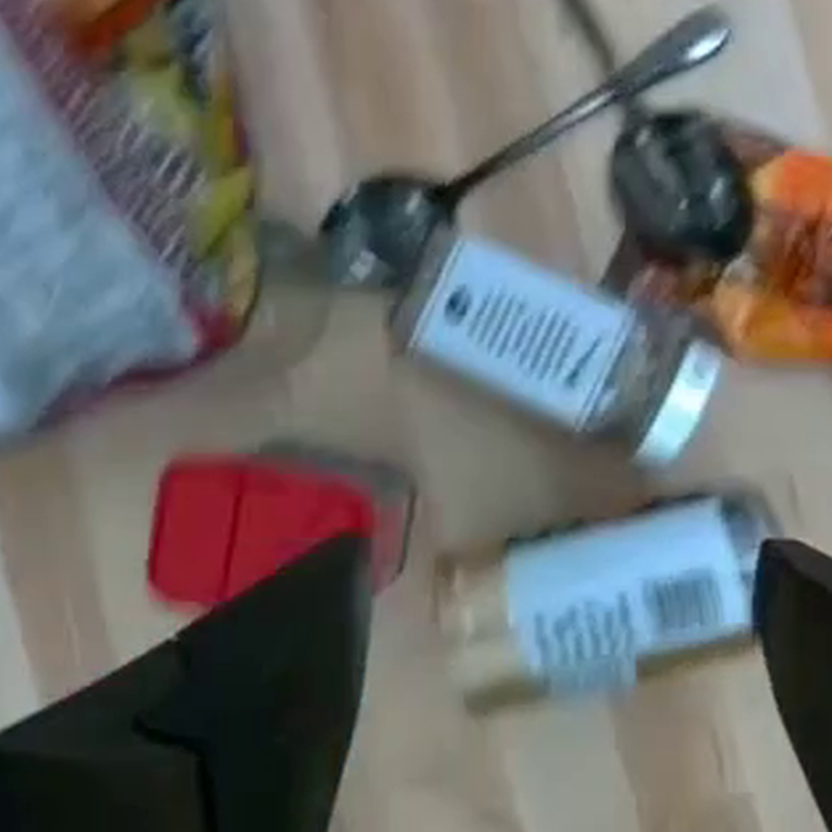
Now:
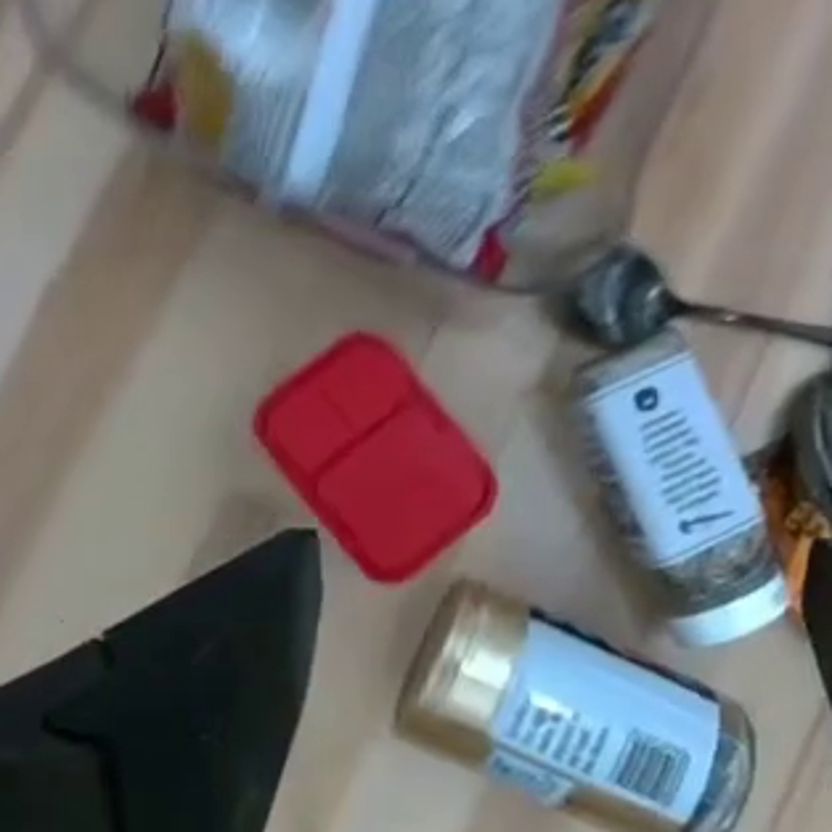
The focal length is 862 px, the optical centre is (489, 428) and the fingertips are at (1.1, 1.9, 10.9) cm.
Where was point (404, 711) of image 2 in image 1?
[465, 697]
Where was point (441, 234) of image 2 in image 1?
[145, 353]
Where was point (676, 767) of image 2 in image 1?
[706, 585]
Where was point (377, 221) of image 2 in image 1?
[94, 387]
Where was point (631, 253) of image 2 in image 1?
[359, 191]
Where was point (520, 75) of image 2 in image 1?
[65, 196]
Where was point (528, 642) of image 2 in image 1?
[512, 574]
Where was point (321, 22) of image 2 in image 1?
out of view
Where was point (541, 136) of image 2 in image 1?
[163, 199]
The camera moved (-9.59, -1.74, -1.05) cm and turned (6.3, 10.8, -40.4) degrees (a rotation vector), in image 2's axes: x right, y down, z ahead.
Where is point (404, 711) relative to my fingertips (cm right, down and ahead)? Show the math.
Same point in image 1: (465, 697)
Lens distortion: small
Corrected for the turn = (465, 697) rotated by (-6.3, -10.8, 40.4) degrees = (90, 666)
Parallax in x = 90 − 404 = -314 px
Pixels from centre = 90 − 489 = -399 px
Depth = (focal length × move right − pixels from centre × move ahead) / parallax = (862 × (-9.59) − (-399) × (-1.05)) / (-314) = (-8266.58 − 418.95) / (-314) = -8685.53 / (-314) = 27.7 cm
Right of the camera = (x − centre x) × depth / focal length = (404 − 489) × 27.7 / 862 = -2.7 cm
Down from the camera = (y − centre y) × depth / focal length = (711 − 428) × 27.7 / 862 = 9.1 cm
From the fingertips = (right, down, depth) − fingertips = (-2.7, 9.1, 27.7) − (1.1, 1.9, 10.9) = (-3.8, 7.2, 16.8) cm
Is that point where the fingertips would close? no
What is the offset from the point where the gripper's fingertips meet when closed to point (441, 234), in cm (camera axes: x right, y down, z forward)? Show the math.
Same point in image 1: (145, 353)
Lens distortion: small
Corrected for the turn = (145, 353) rotated by (-6.3, -10.8, 40.4) degrees = (74, 162)
Parallax in x = 74 − 441 = -367 px
Pixels from centre = 74 − 489 = -415 px
Depth = (focal length × move right − pixels from centre × move ahead) / parallax = (862 × (-9.59) − (-415) × (-1.05)) / (-367) = (-8266.58 − 435.75) / (-367) = -8702.33 / (-367) = 23.7 cm
Right of the camera = (x − centre x) × depth / focal length = (441 − 489) × 23.7 / 862 = -1.3 cm
Down from the camera = (y − centre y) × depth / focal length = (234 − 428) × 23.7 / 862 = -5.3 cm
From the fingertips = (right, down, depth) − fingertips = (-1.3, -5.3, 23.7) − (1.1, 1.9, 10.9) = (-2.4, -7.2, 12.8) cm
Is that point where the fingertips would close? no
